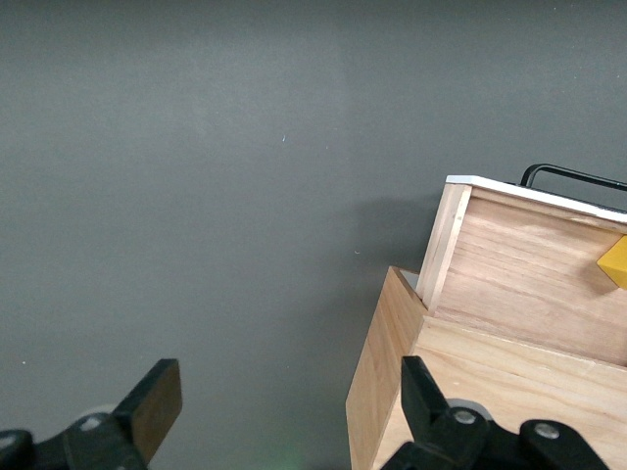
Question: How far forward must the end effector still travel before its fingertips draw level with the yellow block?
A. 10.9 in
B. 6.1 in
C. 3.5 in
D. 19.2 in
Answer: A

Question: What lateral offset do the fingertips have to make up to be aligned with the yellow block?
A. 13.9 in left
B. 13.9 in right
Answer: B

